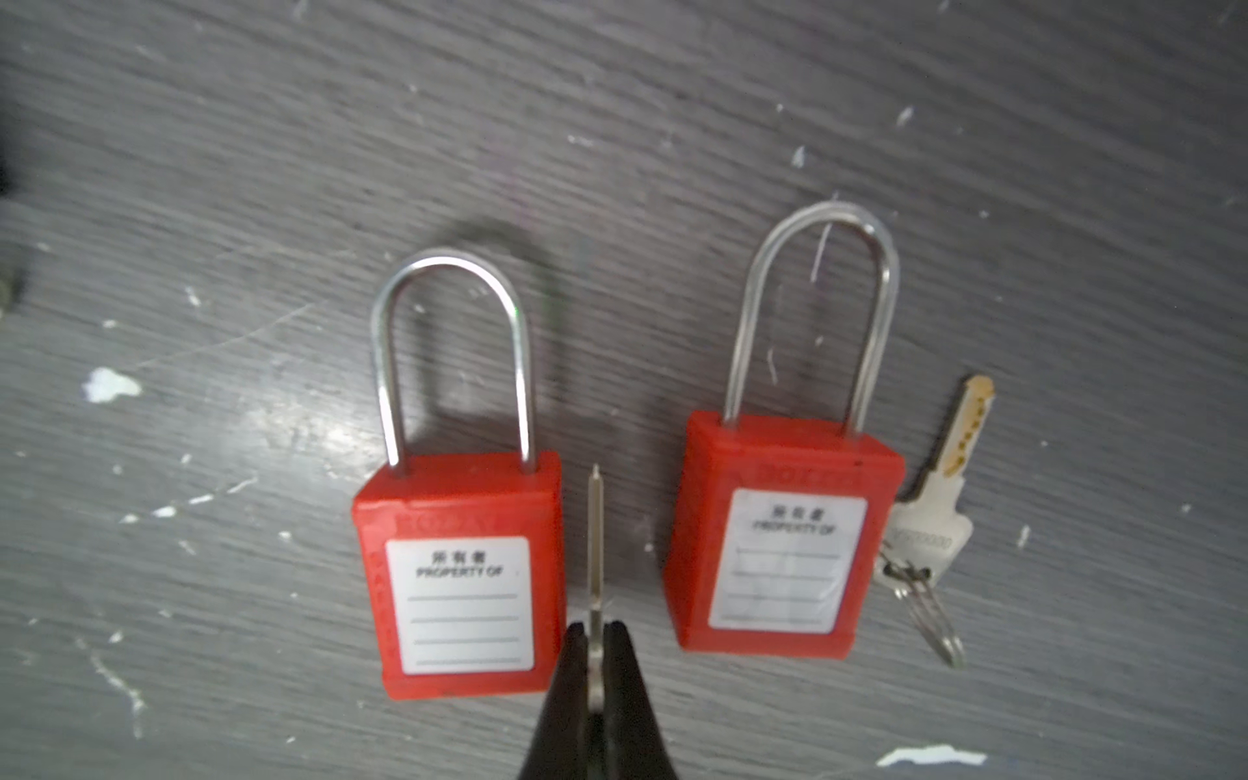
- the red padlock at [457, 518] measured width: 38mm
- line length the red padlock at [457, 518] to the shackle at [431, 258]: 47mm
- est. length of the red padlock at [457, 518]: 87mm
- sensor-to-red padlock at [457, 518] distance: 84mm
